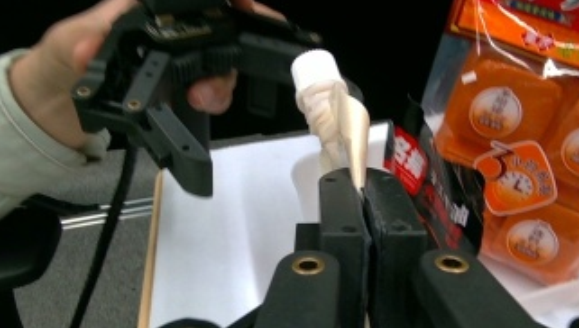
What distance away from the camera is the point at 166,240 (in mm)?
379

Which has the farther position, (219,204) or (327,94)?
(219,204)

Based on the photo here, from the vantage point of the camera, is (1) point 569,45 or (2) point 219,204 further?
(2) point 219,204

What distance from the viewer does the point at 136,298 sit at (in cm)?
113.3

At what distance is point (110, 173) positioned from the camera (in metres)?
1.57

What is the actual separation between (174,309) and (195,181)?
0.636 feet

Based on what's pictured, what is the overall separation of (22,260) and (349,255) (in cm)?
37.3

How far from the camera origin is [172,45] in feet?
0.71

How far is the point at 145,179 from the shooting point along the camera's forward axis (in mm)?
1511

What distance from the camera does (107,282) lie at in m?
1.19

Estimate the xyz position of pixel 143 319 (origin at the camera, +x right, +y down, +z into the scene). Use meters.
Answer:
(-0.117, 0.126, 0.324)

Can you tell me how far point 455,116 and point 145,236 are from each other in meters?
1.21

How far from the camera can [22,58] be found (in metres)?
0.30

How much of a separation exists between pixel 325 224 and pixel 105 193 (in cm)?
155.6

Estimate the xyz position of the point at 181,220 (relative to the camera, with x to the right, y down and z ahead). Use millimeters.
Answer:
(-106, 56, 396)

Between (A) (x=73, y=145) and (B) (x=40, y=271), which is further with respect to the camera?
(B) (x=40, y=271)

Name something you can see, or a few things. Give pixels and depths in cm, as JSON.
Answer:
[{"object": "red-and-black packet", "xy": [415, 177], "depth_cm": 25.7}, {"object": "cap", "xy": [316, 69], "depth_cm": 14.5}]

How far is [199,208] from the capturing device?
0.41 m
